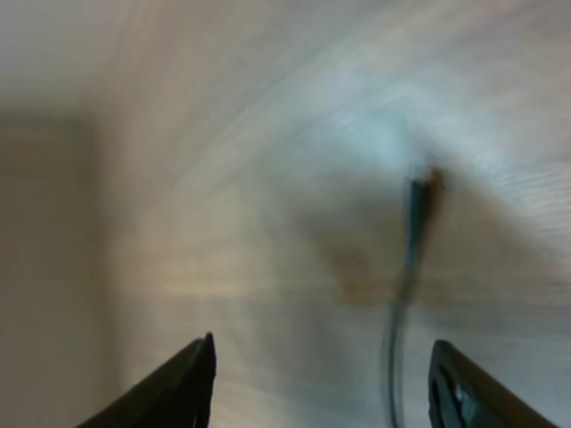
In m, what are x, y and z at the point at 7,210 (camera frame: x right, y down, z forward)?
(-0.511, -0.007, 0.774)

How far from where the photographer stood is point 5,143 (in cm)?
78.4

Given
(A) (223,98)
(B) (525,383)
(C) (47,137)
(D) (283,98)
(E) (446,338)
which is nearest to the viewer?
(B) (525,383)

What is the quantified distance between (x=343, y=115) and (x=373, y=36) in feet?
0.15

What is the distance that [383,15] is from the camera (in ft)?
0.68

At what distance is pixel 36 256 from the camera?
30.99 inches

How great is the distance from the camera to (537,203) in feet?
0.50

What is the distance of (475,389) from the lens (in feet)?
0.21

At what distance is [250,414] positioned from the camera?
1.198ft

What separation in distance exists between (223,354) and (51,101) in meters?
0.63

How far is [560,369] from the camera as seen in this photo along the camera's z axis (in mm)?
151

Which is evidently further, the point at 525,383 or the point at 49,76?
the point at 49,76

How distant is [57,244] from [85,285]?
3.78 inches

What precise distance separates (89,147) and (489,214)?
2.597ft

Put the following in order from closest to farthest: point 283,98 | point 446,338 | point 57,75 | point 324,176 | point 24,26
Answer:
1. point 446,338
2. point 324,176
3. point 283,98
4. point 24,26
5. point 57,75

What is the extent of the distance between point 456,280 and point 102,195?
2.275ft

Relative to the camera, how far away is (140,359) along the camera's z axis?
0.64m

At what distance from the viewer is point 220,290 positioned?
392mm

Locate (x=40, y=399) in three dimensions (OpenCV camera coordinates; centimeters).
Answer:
(-44.4, 33.9, 75.7)

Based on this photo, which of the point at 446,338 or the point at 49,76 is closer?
the point at 446,338

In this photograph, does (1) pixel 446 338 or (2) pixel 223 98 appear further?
(2) pixel 223 98

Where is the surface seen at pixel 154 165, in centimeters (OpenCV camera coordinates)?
(-16.2, -6.1, 51.0)
